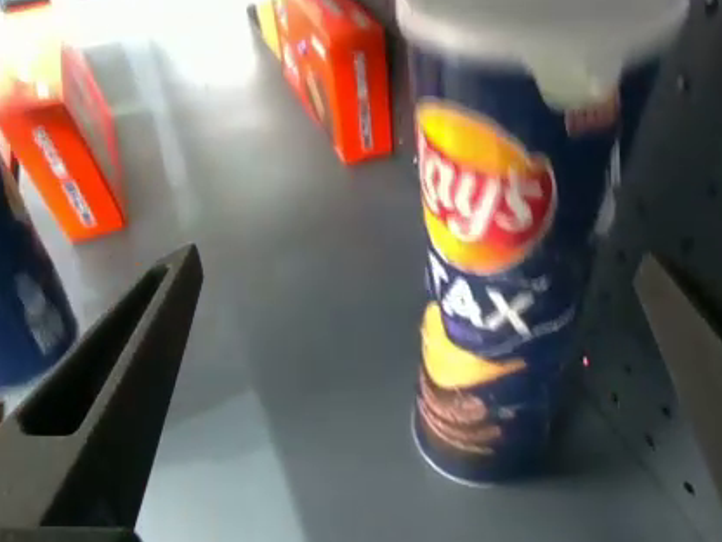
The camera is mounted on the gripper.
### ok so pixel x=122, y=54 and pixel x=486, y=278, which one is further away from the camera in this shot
pixel x=122, y=54

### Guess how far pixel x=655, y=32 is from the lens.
about 4.7 inches

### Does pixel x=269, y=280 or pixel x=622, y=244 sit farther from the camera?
pixel x=269, y=280

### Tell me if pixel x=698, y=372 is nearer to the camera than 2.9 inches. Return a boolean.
false

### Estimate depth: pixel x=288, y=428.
about 11.7 inches

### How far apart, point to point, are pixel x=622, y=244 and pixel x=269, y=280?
about 8.6 inches

